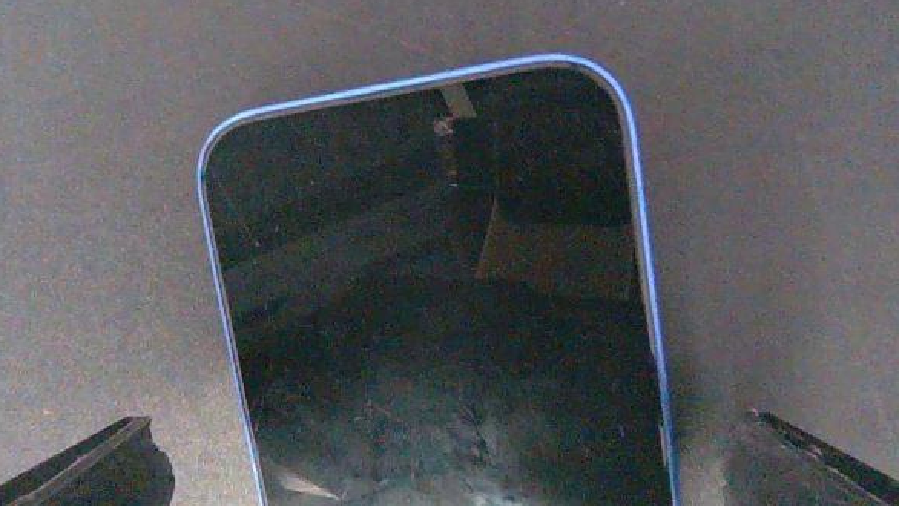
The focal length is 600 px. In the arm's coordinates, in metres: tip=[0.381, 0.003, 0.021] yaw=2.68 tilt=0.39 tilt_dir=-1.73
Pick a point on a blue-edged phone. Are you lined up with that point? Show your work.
Blue-edged phone: pixel (442, 328)
Where the gripper would land: (446, 442)
Offset right in the picture ≈ 0.000 m
Offset up in the picture ≈ 0.019 m
Picture right, in the arm's axes = (cos(yaw), sin(yaw)) = (cos(2.68), sin(2.68)) = (-0.895, 0.445)
Picture up, in the arm's axes = (-sin(yaw), cos(yaw)) = (-0.445, -0.895)
Move = offset right × picture right + offset up × picture up = 0.000 × (-0.895, 0.445) + 0.019 × (-0.445, -0.895) = (-0.008, -0.017) m
New position = tip + move = (0.381, 0.003) + (-0.008, -0.017) = (0.373, -0.014) m
Length of the move = √((-0.008)² + (-0.017)²) = 0.019 m
Lined up (within 0.02 m)? 0.019 < 0.02, so yes
